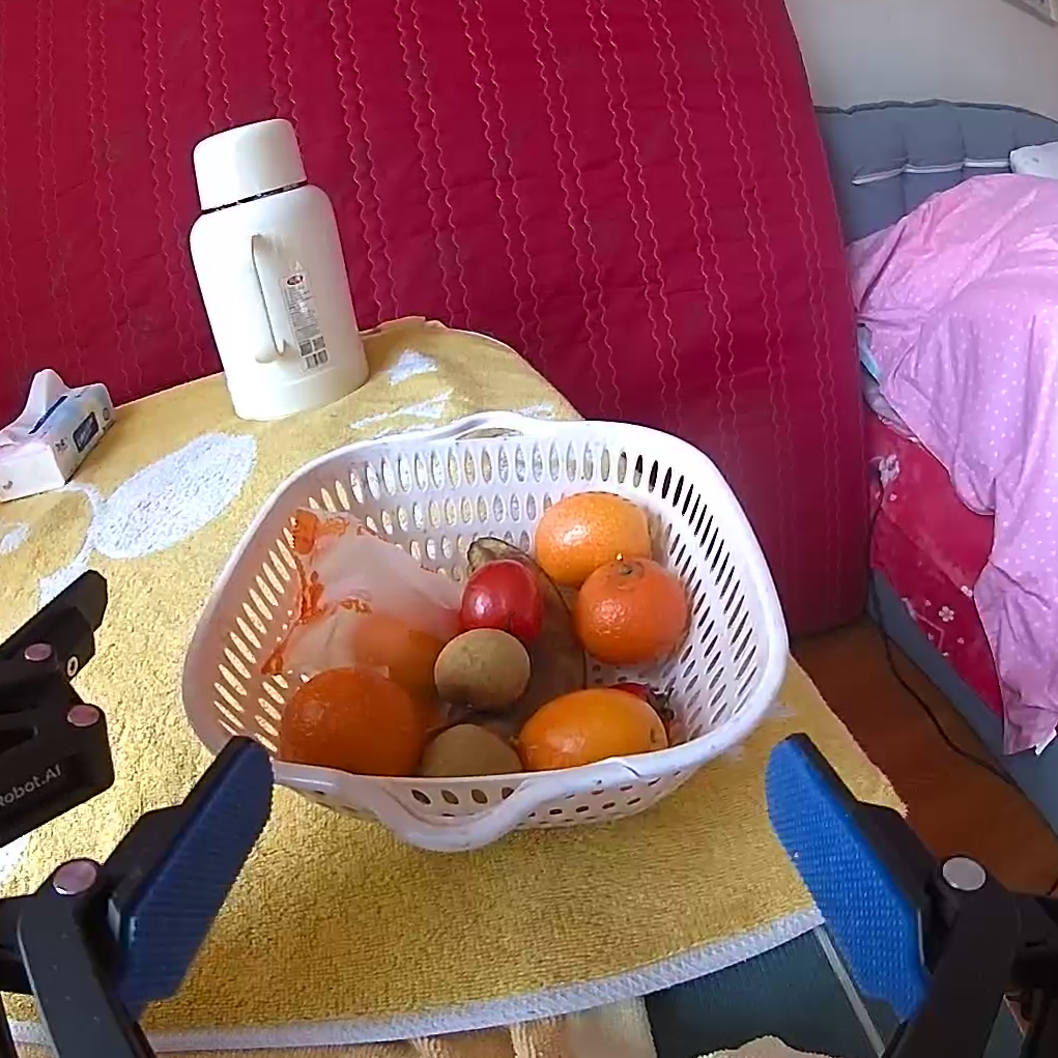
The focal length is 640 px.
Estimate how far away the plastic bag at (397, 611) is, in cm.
21.5
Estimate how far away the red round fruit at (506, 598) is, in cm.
20.3
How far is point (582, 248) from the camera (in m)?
0.87
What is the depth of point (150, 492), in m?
0.40
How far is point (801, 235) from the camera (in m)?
0.90
